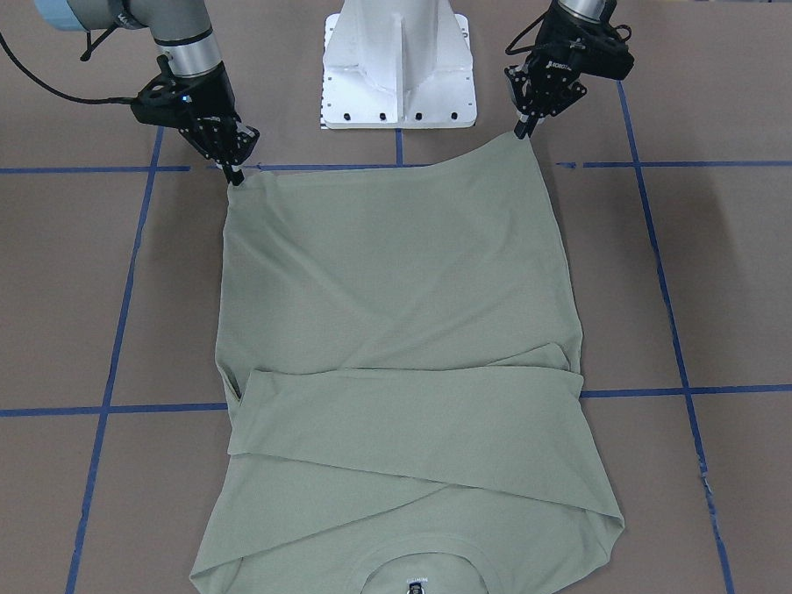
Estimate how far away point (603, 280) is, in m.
0.928
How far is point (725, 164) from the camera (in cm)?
103.4
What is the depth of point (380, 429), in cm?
81.0
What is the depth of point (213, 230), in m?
0.929
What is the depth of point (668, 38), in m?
1.152
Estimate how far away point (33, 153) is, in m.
0.976
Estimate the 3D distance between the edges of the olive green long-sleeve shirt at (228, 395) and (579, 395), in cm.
47.1
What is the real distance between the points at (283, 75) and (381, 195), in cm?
31.4
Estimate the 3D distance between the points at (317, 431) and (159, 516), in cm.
21.7
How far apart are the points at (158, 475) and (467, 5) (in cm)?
97.6
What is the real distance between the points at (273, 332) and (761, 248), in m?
0.770
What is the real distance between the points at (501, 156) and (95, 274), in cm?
62.6
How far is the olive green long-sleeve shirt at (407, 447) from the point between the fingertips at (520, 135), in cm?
47.5
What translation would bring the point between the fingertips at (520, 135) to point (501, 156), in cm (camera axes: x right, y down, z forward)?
-2.6, 2.4, 2.7
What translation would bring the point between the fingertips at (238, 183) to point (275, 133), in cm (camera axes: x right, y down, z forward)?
4.1, -9.9, 6.6
